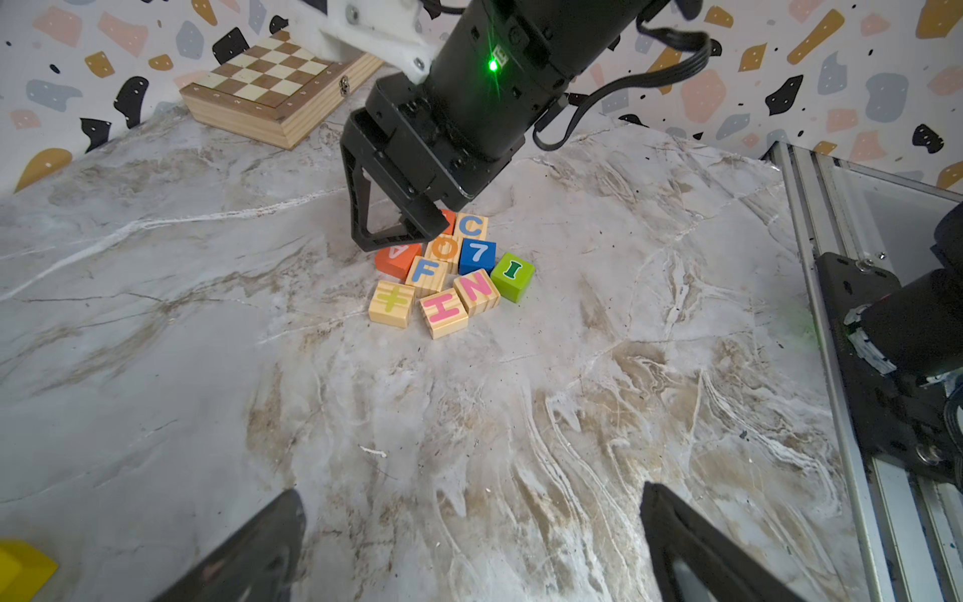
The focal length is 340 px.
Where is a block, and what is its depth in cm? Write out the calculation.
Location: (513, 272)
Edges: (501, 294), (520, 258)
Apparent size = √((520 − 501)² + (294 − 258)²) = 41 px
True size ≈ 3.3 cm
Depth = focal length × true size / apparent size = 340 × 3.3 / 41 = 27.4 cm
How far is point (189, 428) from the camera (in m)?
0.214
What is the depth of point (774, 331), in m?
0.302
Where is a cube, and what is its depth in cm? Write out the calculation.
Location: (476, 289)
Edges: (469, 274), (487, 310)
Apparent size = √((487 − 469)² + (310 − 274)²) = 40 px
True size ≈ 3.2 cm
Depth = focal length × true size / apparent size = 340 × 3.2 / 40 = 27.2 cm
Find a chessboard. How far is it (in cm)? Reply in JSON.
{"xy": [272, 93], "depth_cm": 37.0}
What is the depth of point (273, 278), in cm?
28.0
